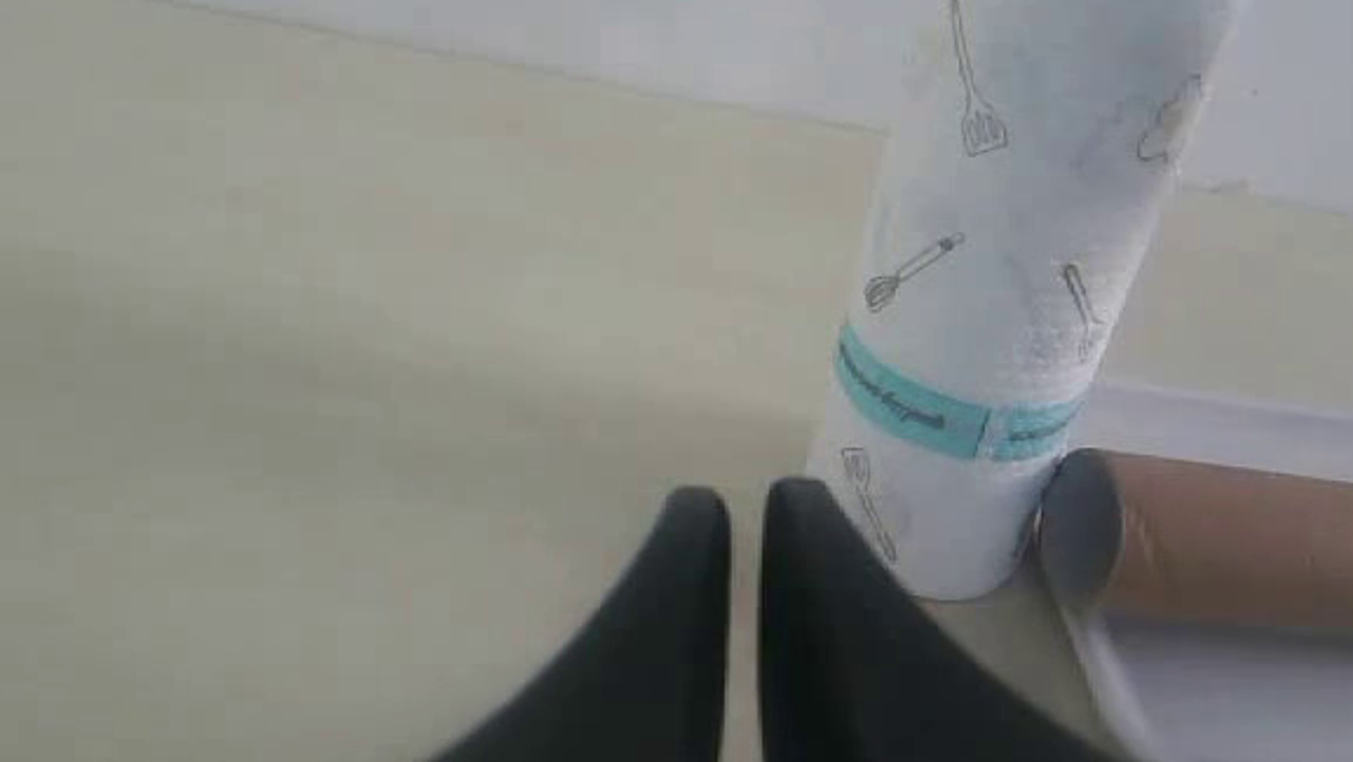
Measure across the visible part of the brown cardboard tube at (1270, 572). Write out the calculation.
True size ≈ 4.9 cm
Edges: (1264, 627), (1283, 474)
Size in pixels = √((1283 - 1264)² + (627 - 474)²) = 154 px
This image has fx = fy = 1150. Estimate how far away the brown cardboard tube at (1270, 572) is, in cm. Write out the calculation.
Depth = focal length · true size / size in pixels = 1150 · 4.9 / 154 = 36.6 cm
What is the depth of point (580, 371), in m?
0.44
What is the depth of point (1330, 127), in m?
0.70
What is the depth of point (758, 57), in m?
0.67
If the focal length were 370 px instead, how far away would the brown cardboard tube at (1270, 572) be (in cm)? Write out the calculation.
Depth = focal length · true size / size in pixels = 370 · 4.9 / 154 = 11.8 cm
